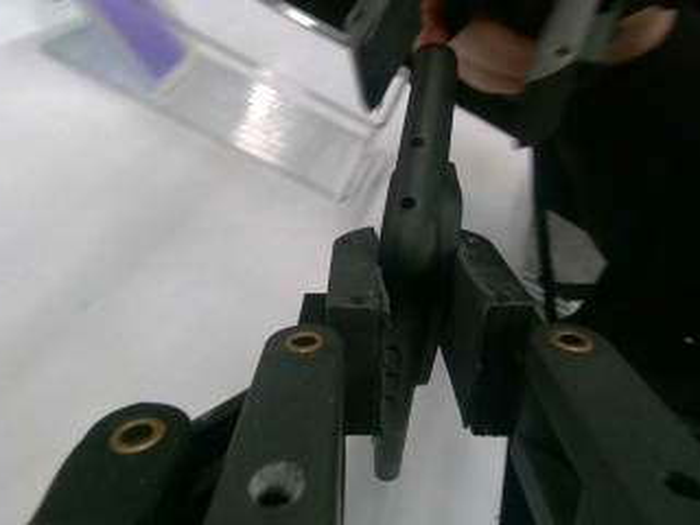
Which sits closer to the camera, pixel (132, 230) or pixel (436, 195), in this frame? Pixel (436, 195)
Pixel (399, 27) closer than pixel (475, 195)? Yep
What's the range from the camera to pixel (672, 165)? 24.9 centimeters
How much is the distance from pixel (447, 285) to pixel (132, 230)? 24.3 centimeters
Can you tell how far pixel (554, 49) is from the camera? 11.3 centimeters
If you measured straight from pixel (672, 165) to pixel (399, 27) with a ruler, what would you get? 19.3 centimeters
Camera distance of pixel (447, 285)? 9.5 centimeters
